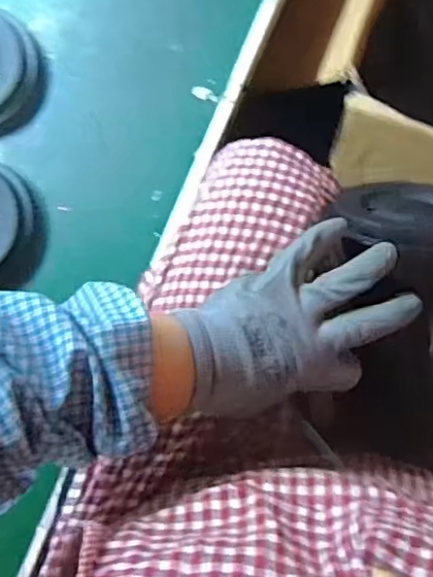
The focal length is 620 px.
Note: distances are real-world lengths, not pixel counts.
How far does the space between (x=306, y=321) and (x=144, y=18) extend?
362mm

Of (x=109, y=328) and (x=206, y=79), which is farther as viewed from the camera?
(x=206, y=79)

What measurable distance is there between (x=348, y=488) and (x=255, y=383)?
0.270ft

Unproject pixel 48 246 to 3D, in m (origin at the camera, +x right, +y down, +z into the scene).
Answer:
(-0.153, -0.041, 0.580)

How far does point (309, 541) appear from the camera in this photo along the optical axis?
317 millimetres

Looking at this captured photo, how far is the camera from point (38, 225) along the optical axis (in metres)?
0.579

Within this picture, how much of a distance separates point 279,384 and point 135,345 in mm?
106

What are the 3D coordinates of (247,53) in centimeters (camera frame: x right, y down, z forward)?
(3.0, -22.0, 55.6)

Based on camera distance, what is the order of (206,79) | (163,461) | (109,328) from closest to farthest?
1. (109,328)
2. (163,461)
3. (206,79)

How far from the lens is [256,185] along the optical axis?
484 millimetres

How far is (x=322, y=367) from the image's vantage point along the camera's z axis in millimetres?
406

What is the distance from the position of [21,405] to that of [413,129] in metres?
0.426

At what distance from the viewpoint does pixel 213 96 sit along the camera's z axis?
1.836 feet

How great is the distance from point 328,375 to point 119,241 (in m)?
0.244

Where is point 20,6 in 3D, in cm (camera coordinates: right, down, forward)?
(-18.8, -27.2, 58.5)

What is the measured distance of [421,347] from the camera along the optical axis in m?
0.465

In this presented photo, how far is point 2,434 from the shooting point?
1.004ft

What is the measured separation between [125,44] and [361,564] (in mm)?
493

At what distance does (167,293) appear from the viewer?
49.0cm

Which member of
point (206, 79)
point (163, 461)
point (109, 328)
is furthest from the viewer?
point (206, 79)

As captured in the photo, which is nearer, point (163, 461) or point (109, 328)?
point (109, 328)

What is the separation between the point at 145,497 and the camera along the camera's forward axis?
437 millimetres
